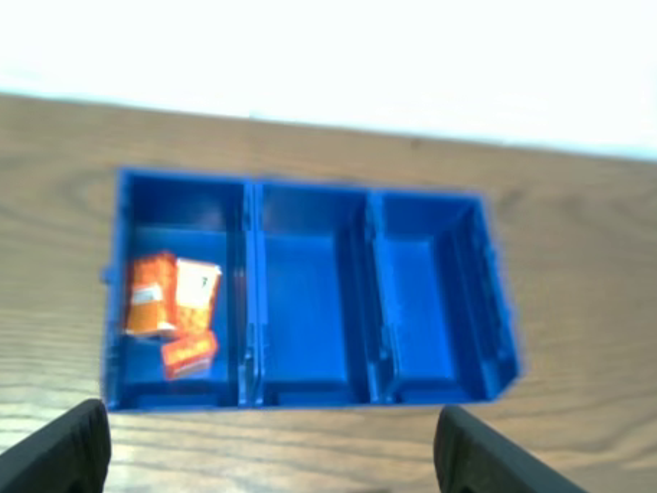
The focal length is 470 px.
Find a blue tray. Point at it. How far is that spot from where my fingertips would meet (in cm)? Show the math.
Where the fingertips would meet: at (263, 434), depth ≈ 9.6 cm
Blue tray: at (360, 322), depth ≈ 37.8 cm
Ahead = object depth - fingertip depth = 37.8 - 9.6 = 28.2 cm
Right of the fingertips ≈ 8.0 cm
Down from the fingertips ≈ 1.4 cm
Straight-line distance = sqrt(ahead^2 + right^2 + down^2) = sqrt(28.2^2 + 8.0^2 + 1.4^2) = 29.3 cm
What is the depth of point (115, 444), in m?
0.345
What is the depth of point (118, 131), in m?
0.450
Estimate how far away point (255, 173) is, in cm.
46.5
